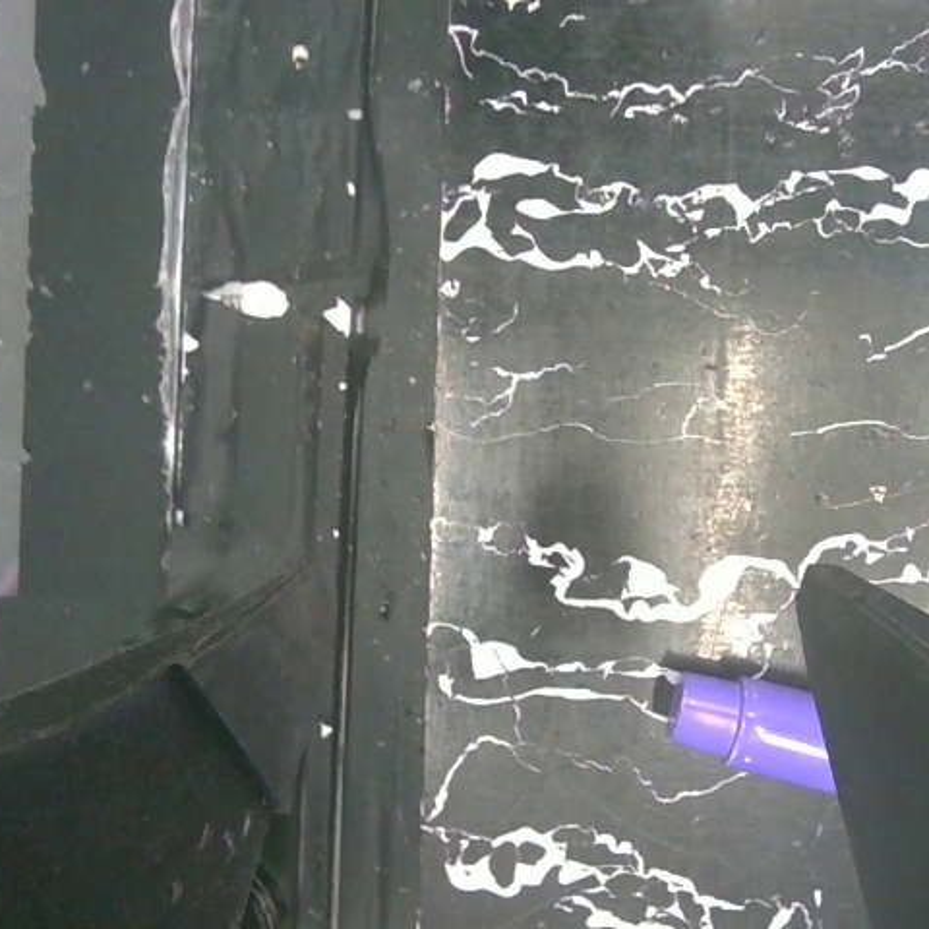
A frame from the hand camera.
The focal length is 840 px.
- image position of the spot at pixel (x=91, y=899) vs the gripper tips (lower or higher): lower
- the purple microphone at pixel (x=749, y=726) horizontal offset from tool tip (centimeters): 6 to the right
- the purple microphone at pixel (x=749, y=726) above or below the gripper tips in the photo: below
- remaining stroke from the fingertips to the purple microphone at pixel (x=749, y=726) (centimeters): 3
